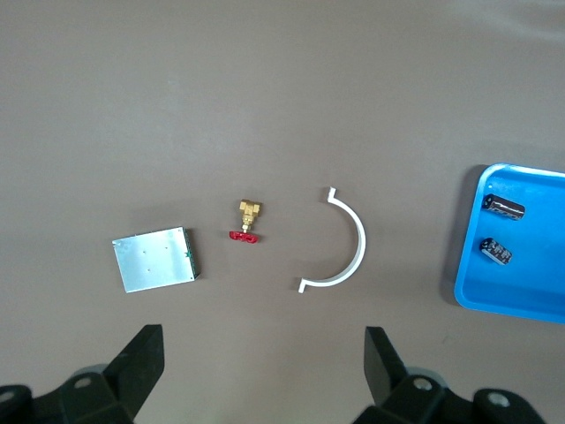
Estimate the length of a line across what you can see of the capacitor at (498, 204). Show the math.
Actual size ~ 7.1 cm
Edges: (483, 199), (523, 214)
Size in the image = sqrt((523 - 483)**2 + (214 - 199)**2) = 43 px
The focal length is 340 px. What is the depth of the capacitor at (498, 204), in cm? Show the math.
Distance = focal length * actual size / size in the image = 340 * 7.1 / 43 = 56.1 cm
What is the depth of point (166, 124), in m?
0.61
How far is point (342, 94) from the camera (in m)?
0.60
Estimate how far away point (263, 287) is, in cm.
64.4
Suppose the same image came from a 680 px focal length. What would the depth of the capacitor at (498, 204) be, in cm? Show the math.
Distance = focal length * actual size / size in the image = 680 * 7.1 / 43 = 112.3 cm
